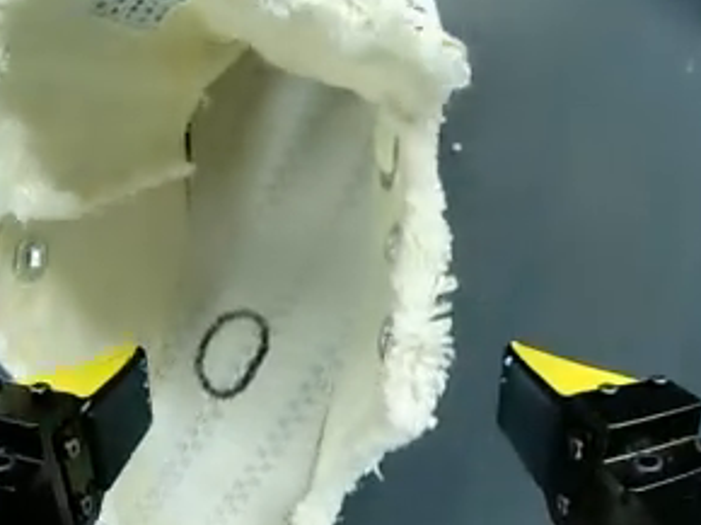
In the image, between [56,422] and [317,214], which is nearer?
[56,422]

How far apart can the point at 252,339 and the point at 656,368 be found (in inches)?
6.75

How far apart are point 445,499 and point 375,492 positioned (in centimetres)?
2.9

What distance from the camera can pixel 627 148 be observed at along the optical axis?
0.195m

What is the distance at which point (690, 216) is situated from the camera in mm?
197

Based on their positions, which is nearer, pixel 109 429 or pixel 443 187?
pixel 109 429

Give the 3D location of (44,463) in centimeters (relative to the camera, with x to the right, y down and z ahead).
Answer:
(-4.8, 3.5, 6.8)

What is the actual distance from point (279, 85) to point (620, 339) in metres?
0.172

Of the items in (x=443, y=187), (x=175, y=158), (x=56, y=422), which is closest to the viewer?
(x=56, y=422)

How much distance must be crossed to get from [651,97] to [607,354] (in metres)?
0.115

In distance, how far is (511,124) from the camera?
0.191 m

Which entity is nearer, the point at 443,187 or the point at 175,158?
the point at 175,158

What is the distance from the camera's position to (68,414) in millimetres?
78

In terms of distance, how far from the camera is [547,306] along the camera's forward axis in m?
0.192

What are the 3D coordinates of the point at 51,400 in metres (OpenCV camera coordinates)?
(-0.053, 0.027, 0.080)

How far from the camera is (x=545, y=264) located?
0.629 feet

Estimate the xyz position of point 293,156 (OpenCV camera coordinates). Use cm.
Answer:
(-2.0, -3.7, 17.4)

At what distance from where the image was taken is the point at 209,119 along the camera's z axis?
171mm

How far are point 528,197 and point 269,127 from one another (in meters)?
0.102

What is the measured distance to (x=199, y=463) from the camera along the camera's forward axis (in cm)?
16.9

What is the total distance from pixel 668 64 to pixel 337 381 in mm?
205

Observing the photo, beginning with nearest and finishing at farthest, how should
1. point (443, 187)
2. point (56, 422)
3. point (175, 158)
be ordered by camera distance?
1. point (56, 422)
2. point (175, 158)
3. point (443, 187)

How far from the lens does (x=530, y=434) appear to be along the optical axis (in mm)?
102
